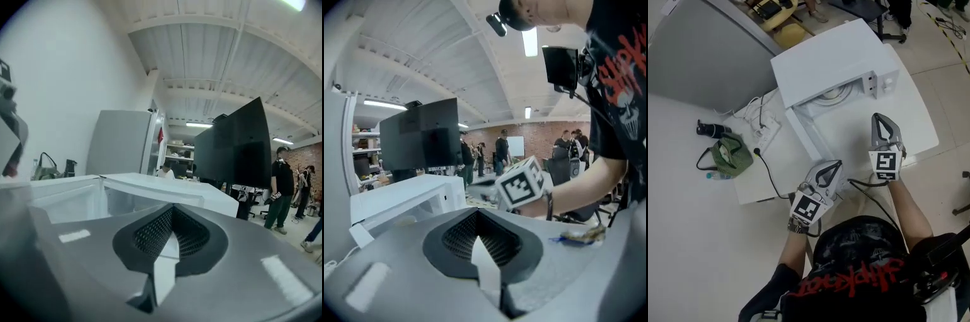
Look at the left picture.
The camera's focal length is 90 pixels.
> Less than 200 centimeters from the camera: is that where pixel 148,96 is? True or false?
True
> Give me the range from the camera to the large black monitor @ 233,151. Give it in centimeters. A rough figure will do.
74 centimeters
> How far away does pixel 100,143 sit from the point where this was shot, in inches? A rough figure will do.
31 inches
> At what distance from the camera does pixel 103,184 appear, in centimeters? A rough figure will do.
32 centimeters
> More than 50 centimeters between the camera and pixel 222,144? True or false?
True
